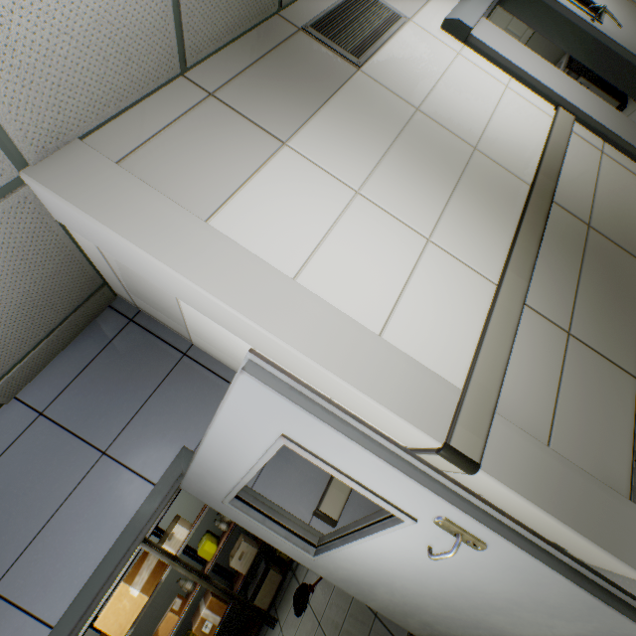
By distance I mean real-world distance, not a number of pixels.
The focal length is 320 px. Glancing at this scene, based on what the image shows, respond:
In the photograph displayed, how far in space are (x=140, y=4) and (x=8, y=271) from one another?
1.36 m

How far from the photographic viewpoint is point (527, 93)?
277 centimetres

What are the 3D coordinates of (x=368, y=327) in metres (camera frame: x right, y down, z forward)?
(0.24, 0.05, 1.55)

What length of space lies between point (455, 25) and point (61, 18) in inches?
115

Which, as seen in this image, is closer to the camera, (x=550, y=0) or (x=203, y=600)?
(x=550, y=0)

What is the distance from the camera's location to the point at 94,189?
140 cm

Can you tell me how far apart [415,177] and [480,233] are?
0.54 m

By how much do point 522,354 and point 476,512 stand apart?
2.97ft

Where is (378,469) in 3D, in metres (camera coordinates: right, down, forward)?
(0.23, 0.59, 1.23)

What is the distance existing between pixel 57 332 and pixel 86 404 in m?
0.53

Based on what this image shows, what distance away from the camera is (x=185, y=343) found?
8.23 feet

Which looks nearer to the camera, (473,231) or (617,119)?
(473,231)

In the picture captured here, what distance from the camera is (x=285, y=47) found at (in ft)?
7.02

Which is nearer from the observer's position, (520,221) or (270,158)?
(270,158)

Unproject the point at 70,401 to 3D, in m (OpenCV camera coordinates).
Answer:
(-1.70, 0.58, 2.18)

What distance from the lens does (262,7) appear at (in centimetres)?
205

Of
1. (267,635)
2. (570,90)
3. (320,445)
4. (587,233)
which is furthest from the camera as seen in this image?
(267,635)

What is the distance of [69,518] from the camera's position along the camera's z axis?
1.97 m

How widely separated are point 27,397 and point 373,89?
3.15m

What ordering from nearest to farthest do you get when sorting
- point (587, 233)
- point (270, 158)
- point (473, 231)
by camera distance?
point (270, 158) → point (473, 231) → point (587, 233)

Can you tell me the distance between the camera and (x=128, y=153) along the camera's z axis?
1544mm

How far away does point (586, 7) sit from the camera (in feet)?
12.5

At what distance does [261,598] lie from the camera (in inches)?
175
